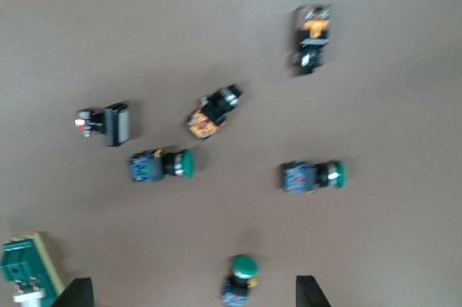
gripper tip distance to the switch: 411 mm
